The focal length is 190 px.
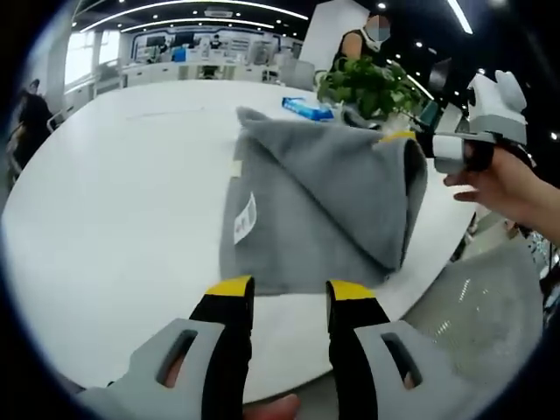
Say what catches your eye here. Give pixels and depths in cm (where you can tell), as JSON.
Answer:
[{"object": "white label", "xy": [244, 218]}, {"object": "grey towel", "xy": [315, 210], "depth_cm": 24.5}, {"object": "white table", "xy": [114, 192]}]

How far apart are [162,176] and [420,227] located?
0.445 m

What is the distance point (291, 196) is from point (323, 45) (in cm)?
376.8

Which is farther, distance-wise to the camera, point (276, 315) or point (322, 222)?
point (322, 222)

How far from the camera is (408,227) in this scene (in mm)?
173

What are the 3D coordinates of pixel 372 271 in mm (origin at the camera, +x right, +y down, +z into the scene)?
(100, 82, 193)

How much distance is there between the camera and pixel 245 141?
13.28 inches

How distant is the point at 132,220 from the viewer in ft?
0.512

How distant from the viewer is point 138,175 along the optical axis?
204mm

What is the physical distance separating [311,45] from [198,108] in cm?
377.8

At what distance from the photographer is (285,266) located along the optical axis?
175 millimetres

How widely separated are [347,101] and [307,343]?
655 mm

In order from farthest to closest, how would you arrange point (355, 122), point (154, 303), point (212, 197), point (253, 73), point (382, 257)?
point (253, 73), point (355, 122), point (212, 197), point (382, 257), point (154, 303)

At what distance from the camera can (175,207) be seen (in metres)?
0.188

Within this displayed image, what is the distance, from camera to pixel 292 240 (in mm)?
200

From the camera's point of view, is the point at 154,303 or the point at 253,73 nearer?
the point at 154,303

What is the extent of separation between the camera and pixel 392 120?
22.57 inches

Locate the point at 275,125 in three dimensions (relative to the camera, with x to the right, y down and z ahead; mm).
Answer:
(-21, -123, 281)
